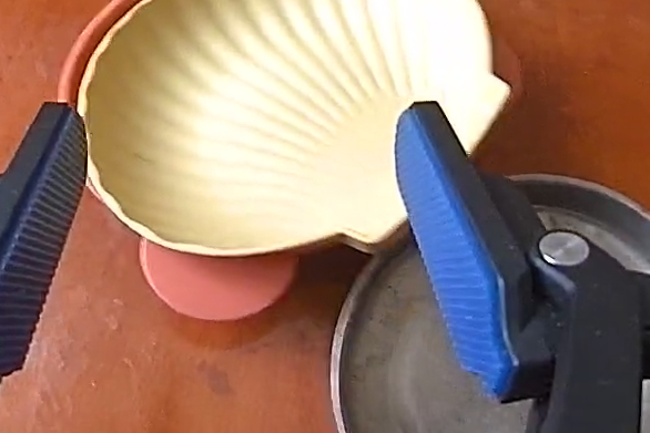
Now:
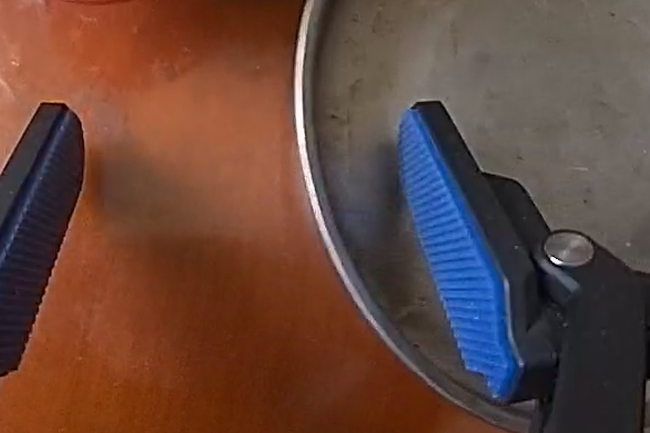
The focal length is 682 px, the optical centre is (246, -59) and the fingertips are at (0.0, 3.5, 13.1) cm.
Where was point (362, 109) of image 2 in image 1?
[373, 372]
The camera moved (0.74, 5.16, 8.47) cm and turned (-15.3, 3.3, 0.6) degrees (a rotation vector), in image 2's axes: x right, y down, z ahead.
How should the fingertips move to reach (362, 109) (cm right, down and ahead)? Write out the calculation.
In image 1: (373, 372)
Lens distortion: too large to triangulate
Depth ≈ 13.1 cm
Right of the camera = (x - centre x) * depth / focal length = (362 - 246) * 13.1 / 682 = 2.2 cm
Down from the camera = (y - centre y) * depth / focal length = (109 - (-59)) * 13.1 / 682 = 3.2 cm
Offset = (right, down, depth) - fingertips = (2.2, 3.2, 13.1) - (0.0, 3.5, 13.1) = (2.2, -0.3, 0.0) cm
If I closed now, would that point be between the fingertips? maybe
